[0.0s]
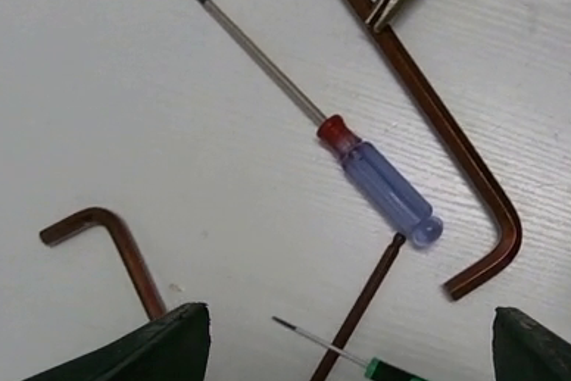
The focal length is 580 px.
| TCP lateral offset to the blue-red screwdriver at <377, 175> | 0.9 cm right. |
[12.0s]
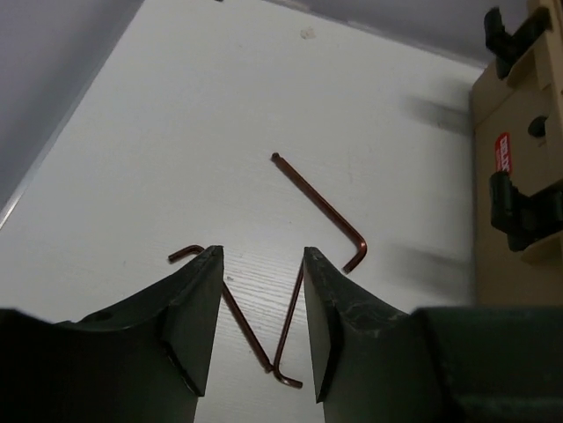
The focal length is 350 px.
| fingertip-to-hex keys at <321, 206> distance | 30.0 cm. |
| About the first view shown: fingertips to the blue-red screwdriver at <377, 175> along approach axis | 11.4 cm. |
